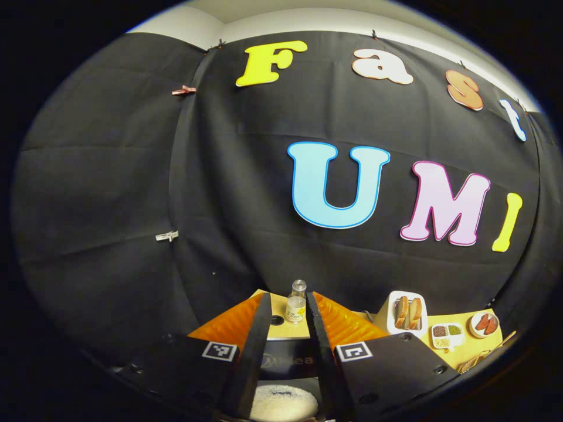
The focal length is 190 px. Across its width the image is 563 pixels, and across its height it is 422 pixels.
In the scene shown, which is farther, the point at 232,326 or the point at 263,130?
the point at 263,130

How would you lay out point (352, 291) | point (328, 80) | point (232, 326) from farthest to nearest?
point (352, 291), point (328, 80), point (232, 326)

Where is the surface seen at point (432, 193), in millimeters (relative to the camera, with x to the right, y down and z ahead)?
(499, -69, 473)

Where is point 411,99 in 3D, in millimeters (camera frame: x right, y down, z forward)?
(451, -451, 425)

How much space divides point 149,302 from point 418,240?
1.121m

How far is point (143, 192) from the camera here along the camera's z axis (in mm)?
597

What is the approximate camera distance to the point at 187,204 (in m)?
0.750

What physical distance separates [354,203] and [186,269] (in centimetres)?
80.0

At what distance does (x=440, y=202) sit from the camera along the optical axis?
1.528 ft

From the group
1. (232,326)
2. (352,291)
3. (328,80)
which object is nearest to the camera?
(232,326)

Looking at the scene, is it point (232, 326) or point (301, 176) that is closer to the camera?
point (232, 326)

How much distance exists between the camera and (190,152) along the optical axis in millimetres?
717

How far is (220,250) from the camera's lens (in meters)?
0.771

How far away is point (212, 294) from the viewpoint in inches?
32.56

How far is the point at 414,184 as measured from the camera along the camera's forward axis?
495 millimetres

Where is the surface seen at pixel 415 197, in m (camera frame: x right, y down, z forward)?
(0.438, -0.052, 0.501)

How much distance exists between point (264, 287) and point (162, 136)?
86.6 centimetres

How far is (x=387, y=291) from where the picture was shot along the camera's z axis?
58.4cm

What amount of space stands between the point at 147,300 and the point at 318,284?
752mm

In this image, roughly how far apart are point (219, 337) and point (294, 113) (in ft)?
2.237

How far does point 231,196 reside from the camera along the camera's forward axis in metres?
0.702

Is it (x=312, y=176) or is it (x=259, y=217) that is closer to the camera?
(x=312, y=176)

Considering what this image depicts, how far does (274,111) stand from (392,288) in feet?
2.863
